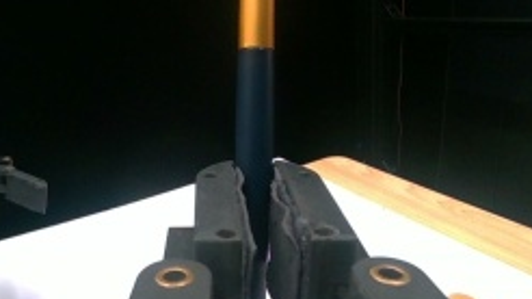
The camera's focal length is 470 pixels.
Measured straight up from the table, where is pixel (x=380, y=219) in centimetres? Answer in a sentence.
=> Pixel (x=380, y=219) is 0.0 cm above the table.
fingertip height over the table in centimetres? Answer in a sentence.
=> To bring its tips level with the table, the hand must descend 19.1 cm.
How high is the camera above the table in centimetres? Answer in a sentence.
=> The camera is 23.9 cm above the table.
